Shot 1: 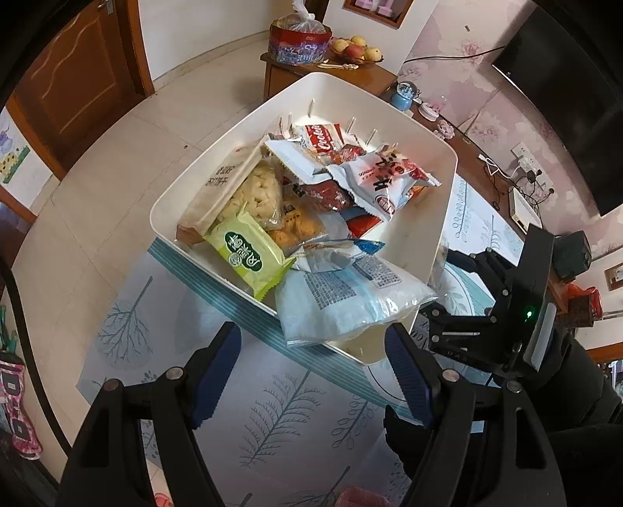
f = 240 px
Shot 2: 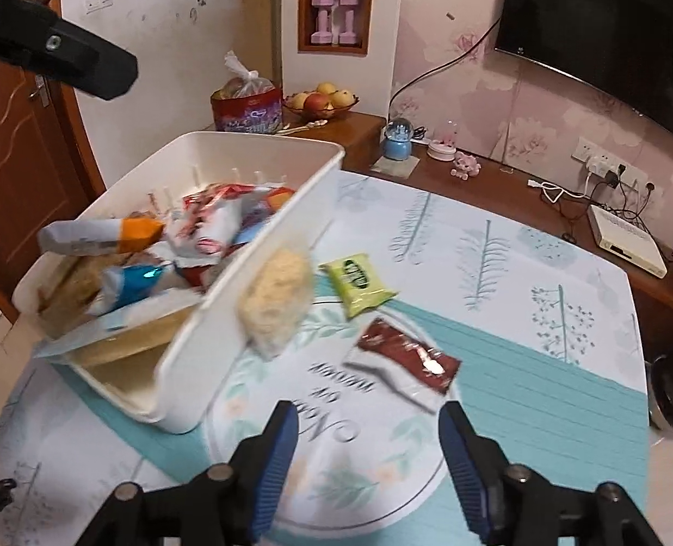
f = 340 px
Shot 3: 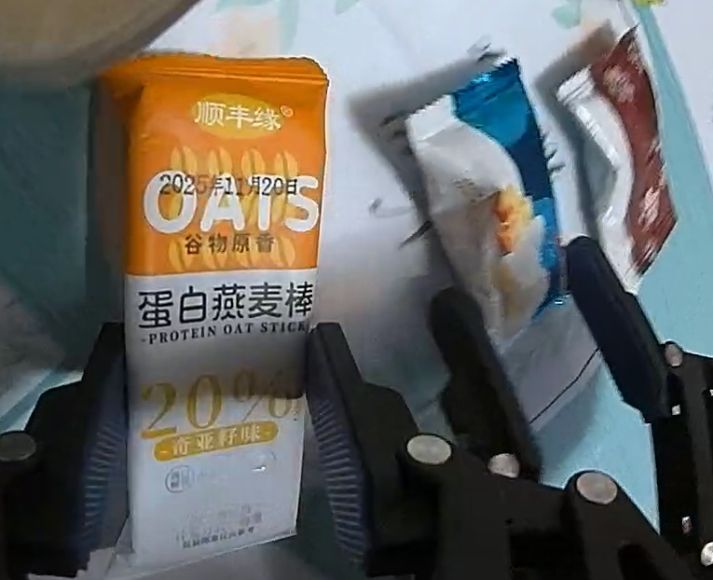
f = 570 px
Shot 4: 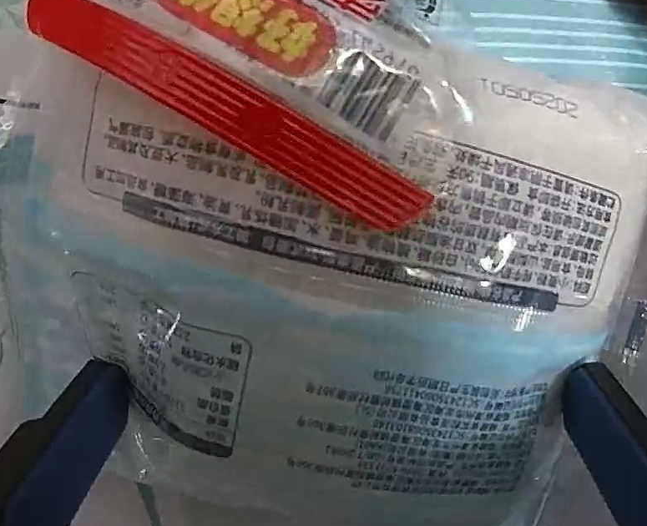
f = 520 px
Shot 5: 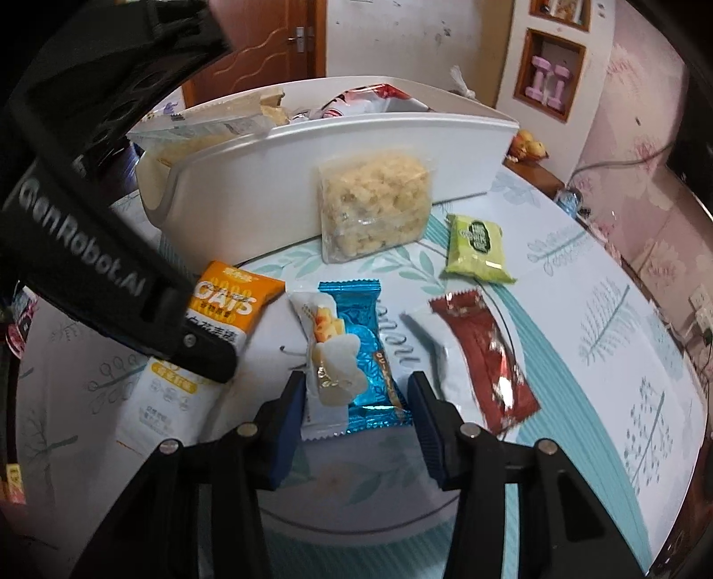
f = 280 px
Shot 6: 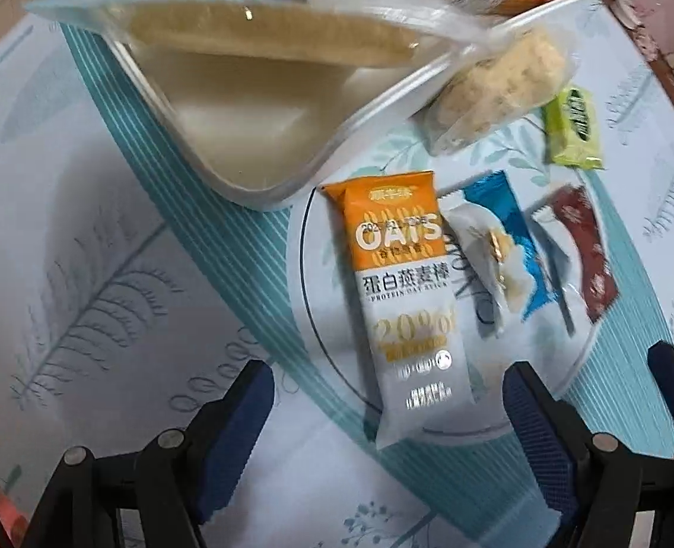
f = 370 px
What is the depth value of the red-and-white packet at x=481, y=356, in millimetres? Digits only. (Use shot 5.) 127
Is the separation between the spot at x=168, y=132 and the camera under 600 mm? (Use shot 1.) No.
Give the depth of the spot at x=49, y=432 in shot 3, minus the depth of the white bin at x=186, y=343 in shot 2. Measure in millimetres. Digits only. -108
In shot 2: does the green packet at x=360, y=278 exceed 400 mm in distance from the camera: No.
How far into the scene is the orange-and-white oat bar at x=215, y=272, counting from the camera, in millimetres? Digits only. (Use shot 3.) 93
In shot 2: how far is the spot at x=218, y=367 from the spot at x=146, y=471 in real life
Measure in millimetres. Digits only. 108
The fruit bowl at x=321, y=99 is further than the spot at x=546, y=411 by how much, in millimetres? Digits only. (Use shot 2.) 785
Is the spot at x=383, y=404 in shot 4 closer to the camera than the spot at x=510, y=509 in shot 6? Yes.
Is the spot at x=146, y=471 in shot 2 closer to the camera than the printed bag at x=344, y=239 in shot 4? No.
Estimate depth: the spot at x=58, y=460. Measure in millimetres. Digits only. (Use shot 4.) 77
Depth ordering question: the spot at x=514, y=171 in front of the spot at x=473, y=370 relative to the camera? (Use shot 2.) No.
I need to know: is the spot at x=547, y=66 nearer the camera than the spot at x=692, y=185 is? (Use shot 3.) Yes.
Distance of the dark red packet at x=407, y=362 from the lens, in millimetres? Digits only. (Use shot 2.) 249
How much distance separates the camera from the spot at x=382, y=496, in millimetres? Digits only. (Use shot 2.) 187
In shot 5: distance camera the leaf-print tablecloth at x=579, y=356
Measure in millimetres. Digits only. 139
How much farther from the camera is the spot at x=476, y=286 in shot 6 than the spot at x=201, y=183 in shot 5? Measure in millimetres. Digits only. 50
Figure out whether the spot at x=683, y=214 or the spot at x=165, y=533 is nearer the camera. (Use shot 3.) spot at x=165, y=533
